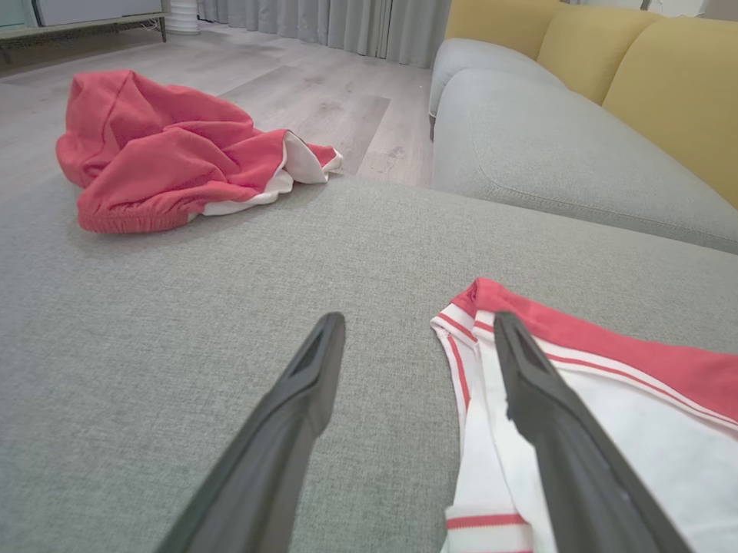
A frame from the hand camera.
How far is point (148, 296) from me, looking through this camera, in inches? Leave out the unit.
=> 9.2
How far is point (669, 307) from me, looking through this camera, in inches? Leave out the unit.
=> 10.5
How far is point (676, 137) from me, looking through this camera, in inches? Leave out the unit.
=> 35.5
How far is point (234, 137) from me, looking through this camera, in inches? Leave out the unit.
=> 12.9
